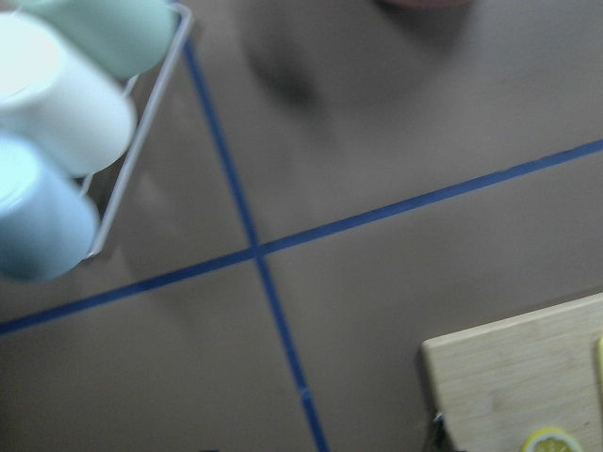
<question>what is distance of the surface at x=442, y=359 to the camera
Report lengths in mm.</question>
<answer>~382 millimeters</answer>
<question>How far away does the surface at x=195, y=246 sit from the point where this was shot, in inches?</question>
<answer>~15.1 inches</answer>
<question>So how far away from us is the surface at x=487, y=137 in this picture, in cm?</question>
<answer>~39.2 centimeters</answer>
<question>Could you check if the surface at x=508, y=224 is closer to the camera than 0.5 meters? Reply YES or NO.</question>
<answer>YES</answer>
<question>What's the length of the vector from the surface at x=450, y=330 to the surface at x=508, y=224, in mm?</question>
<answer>~108 millimeters</answer>
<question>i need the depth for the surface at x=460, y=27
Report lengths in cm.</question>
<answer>~38.7 centimeters</answer>
